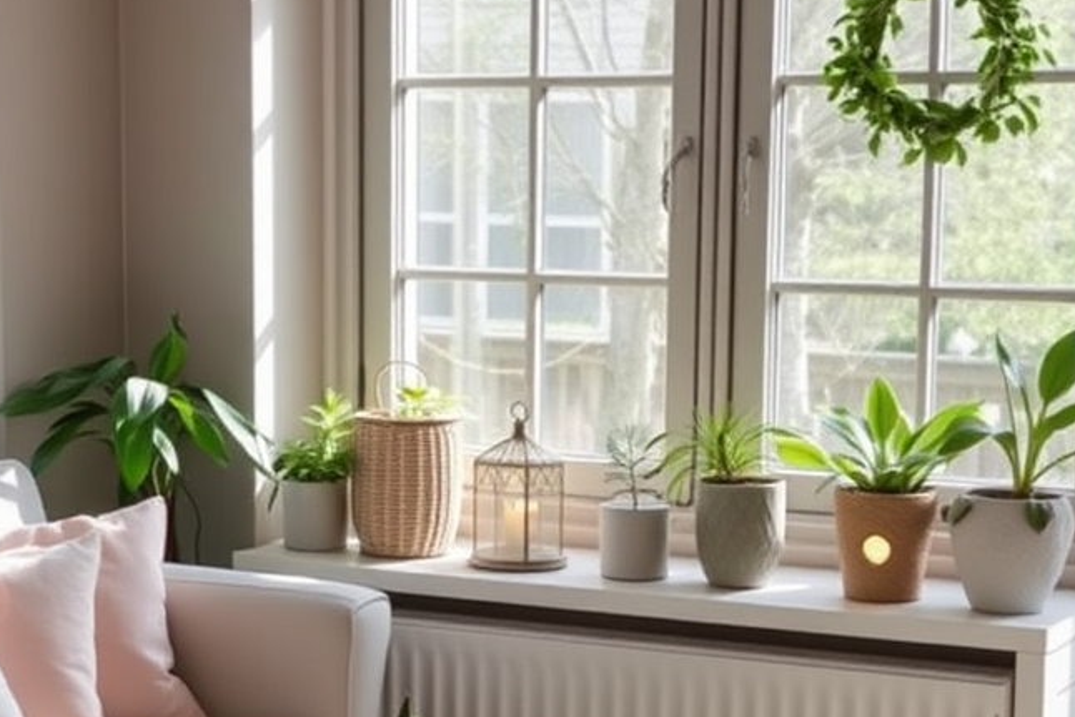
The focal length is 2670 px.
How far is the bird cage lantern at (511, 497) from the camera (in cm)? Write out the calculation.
Edge pixels: (518, 403), (517, 572)
True span ≈ 31.1 cm
Apparent span = √((518 - 517)² + (572 - 403)²) = 169 px
Depth = focal length · true span / apparent span = 2670 · 31.1 / 169 = 491.3 cm
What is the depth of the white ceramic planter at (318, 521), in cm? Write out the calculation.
Edge pixels: (313, 481), (313, 553)
True span ≈ 13.8 cm
Apparent span = 553 - 481 = 72 px
Depth = focal length · true span / apparent span = 2670 · 13.8 / 72 = 511.8 cm
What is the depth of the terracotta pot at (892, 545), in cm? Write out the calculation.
Edge pixels: (885, 492), (885, 605)
True span ≈ 19.2 cm
Apparent span = 605 - 492 = 113 px
Depth = focal length · true span / apparent span = 2670 · 19.2 / 113 = 453.7 cm
